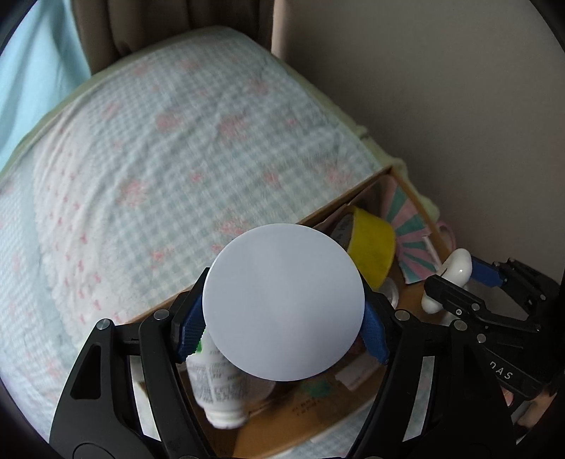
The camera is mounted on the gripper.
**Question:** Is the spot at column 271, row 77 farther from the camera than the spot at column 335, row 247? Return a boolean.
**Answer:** true

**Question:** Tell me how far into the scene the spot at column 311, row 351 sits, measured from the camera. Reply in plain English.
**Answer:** In this image, the depth of the spot at column 311, row 351 is roughly 72 millimetres.

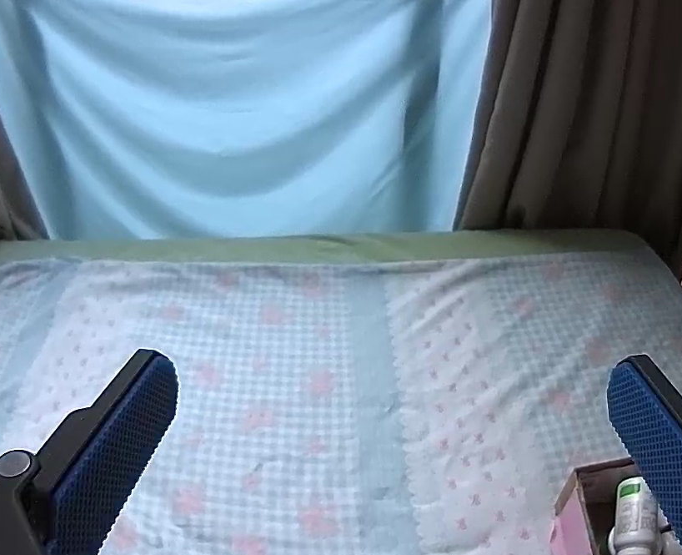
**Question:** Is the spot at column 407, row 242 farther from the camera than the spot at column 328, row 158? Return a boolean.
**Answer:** false

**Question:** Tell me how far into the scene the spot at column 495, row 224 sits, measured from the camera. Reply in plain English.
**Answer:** In this image, the depth of the spot at column 495, row 224 is roughly 1071 millimetres.

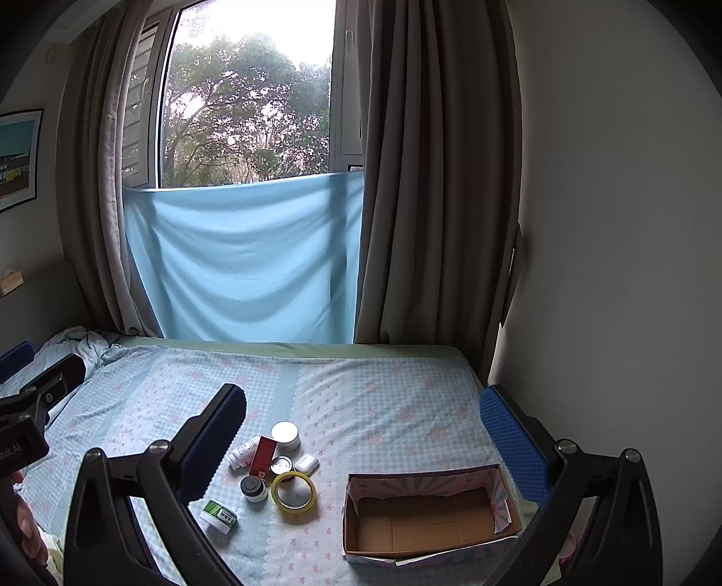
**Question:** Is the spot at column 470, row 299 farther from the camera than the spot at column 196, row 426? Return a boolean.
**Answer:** true

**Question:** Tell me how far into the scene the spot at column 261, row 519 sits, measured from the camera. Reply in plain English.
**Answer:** In this image, the depth of the spot at column 261, row 519 is roughly 433 millimetres.

